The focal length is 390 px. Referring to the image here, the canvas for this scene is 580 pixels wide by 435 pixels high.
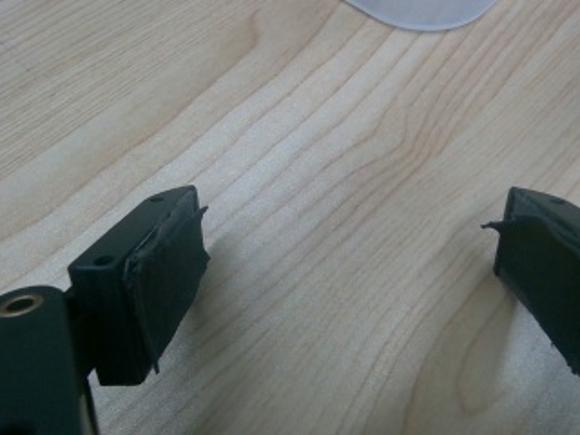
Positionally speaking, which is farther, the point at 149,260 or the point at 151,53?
the point at 151,53

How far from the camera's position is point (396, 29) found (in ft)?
0.451

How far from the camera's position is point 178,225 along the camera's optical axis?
81 millimetres

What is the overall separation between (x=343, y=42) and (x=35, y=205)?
0.110 m

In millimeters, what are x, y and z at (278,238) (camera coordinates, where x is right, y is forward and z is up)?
(-3, 107, -6)

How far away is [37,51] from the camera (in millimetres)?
144

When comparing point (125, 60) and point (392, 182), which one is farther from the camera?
point (125, 60)

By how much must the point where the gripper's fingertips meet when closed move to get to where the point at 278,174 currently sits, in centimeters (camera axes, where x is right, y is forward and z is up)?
(-2.2, 0.5, 1.4)

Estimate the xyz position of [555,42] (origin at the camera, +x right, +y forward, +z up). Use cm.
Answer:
(9.4, 13.1, 6.2)

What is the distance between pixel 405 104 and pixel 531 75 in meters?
0.046

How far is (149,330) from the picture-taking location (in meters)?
0.068

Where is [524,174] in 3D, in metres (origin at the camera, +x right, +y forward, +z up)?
(0.069, 0.110, 0.013)

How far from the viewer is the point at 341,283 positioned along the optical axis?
100 mm

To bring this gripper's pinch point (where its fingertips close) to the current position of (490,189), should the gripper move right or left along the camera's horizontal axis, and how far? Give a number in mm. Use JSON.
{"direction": "right", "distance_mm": 39}

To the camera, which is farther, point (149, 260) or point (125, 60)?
point (125, 60)

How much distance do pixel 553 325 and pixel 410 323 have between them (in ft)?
0.106

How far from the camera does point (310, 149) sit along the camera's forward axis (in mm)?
118

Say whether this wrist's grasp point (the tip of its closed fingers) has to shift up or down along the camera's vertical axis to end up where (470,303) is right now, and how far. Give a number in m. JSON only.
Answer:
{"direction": "down", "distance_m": 0.020}

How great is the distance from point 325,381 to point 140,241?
0.171 feet

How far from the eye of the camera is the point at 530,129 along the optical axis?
0.381 feet

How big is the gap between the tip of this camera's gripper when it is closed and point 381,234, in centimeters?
0.9

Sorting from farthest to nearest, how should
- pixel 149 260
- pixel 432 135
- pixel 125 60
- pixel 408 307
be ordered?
pixel 125 60 > pixel 432 135 > pixel 408 307 > pixel 149 260

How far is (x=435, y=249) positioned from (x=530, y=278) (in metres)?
0.028

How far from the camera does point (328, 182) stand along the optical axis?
113 mm

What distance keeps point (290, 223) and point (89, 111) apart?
7.7cm

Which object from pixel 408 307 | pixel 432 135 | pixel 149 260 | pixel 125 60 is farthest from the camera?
pixel 125 60

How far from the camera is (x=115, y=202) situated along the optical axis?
116 millimetres
